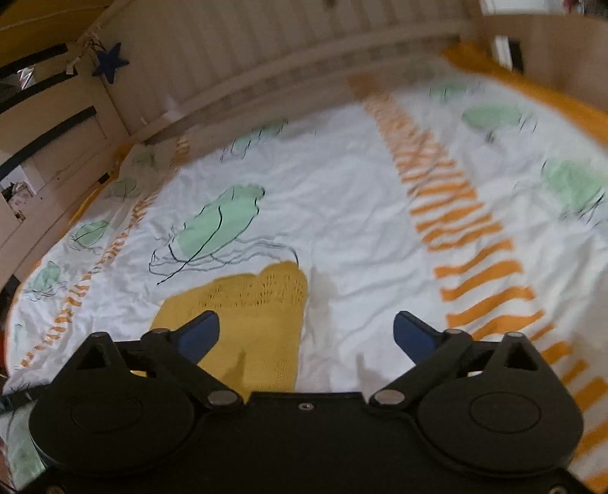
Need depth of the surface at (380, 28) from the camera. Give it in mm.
853 mm from the camera.
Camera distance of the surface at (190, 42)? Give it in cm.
93.6 cm, roughly.
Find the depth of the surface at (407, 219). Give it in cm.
The camera is 33.0 cm from the surface at (407, 219).
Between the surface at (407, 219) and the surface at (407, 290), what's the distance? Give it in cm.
It's about 11.2 cm.
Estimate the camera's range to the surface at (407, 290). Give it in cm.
It's about 25.3 cm away.
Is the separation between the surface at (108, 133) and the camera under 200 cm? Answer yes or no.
yes
